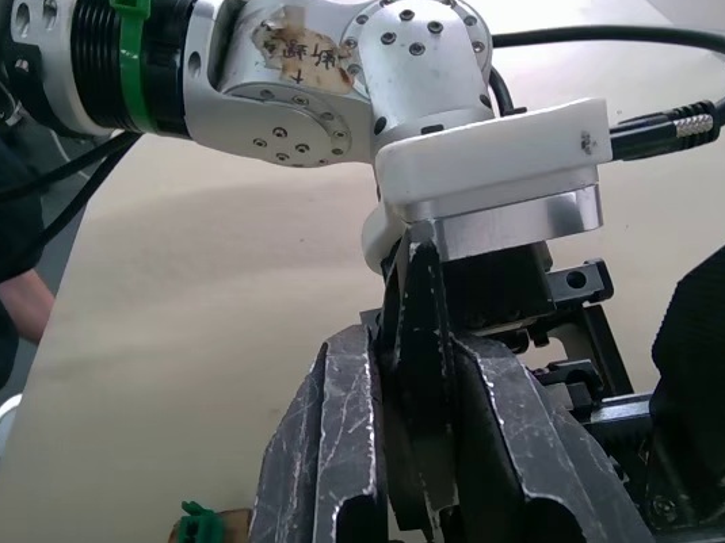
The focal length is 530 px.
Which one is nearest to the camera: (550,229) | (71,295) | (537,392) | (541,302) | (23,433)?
(537,392)

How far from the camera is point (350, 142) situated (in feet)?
0.685

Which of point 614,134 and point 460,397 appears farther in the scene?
point 614,134

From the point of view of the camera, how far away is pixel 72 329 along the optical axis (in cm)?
25.0

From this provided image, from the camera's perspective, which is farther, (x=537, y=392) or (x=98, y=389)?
(x=98, y=389)

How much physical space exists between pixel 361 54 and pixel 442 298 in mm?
133

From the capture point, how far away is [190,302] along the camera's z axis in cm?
25.0

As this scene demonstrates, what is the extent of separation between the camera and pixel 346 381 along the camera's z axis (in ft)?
0.243

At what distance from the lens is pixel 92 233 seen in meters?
0.292

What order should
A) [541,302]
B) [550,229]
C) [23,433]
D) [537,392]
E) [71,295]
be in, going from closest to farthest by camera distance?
[537,392] < [550,229] < [541,302] < [23,433] < [71,295]

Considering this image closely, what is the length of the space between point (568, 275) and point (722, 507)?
7.2cm

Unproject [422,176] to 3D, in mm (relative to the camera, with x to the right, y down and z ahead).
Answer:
(12, -18, 102)

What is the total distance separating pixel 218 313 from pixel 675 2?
14.15 inches

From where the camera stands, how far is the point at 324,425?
0.220ft

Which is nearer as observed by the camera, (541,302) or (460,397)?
(460,397)

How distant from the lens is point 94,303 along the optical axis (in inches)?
10.17

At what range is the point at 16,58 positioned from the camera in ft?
0.653

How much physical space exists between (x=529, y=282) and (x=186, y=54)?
0.145 meters

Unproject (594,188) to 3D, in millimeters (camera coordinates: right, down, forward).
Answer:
(47, -17, 106)

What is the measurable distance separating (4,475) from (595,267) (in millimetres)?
225

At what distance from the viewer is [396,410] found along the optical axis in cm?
8.5

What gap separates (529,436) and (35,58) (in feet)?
0.714

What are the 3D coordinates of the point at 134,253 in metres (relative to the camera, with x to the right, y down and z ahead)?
(-0.117, -0.009, 0.277)
